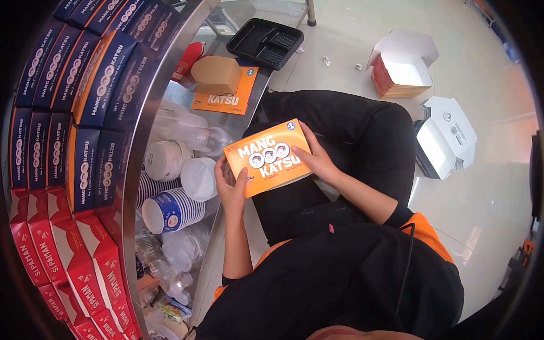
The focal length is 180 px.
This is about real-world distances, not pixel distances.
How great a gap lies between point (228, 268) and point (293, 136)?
33.9 cm

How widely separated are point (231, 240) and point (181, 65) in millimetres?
631

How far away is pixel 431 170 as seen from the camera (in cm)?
42.2

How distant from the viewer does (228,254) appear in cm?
36.7

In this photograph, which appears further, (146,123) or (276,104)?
(276,104)

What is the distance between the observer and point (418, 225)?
246 mm

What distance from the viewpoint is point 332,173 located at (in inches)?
13.94

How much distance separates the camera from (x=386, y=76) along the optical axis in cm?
41.0

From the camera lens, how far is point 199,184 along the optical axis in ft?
1.680

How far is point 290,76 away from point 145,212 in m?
0.690

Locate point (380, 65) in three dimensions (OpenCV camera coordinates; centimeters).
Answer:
(34.7, -33.7, 42.0)

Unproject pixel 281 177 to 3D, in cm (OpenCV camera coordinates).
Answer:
(2.0, 1.7, 39.2)

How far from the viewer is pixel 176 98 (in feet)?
1.968

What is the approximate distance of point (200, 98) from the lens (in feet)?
1.842

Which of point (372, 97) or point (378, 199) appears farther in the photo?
point (372, 97)

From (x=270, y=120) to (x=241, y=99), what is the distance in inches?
4.67

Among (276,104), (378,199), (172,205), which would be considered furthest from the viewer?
(276,104)

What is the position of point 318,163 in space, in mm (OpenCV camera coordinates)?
(96, -14, 361)

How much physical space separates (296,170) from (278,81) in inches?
16.54

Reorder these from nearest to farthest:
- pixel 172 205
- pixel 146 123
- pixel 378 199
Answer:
pixel 146 123 → pixel 378 199 → pixel 172 205

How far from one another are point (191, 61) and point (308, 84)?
1.544 feet

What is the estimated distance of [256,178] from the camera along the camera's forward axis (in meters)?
0.389
